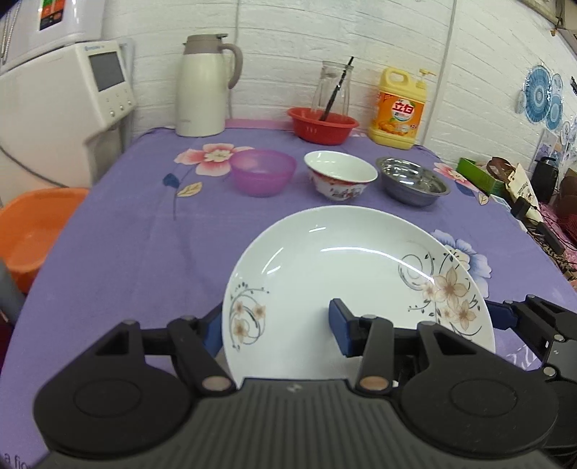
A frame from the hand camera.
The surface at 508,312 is 3.4 inches above the table.
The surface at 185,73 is 6.0 inches above the table.
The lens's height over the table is 7.6 inches.
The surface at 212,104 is 2.8 inches above the table.
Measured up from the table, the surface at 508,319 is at 3.2 inches.
